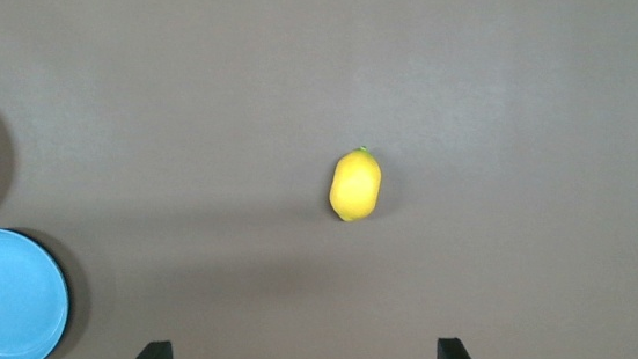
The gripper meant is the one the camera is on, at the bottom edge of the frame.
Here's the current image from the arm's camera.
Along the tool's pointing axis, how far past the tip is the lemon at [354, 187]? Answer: Approximately 0.372 meters
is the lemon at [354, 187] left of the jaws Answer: Nope
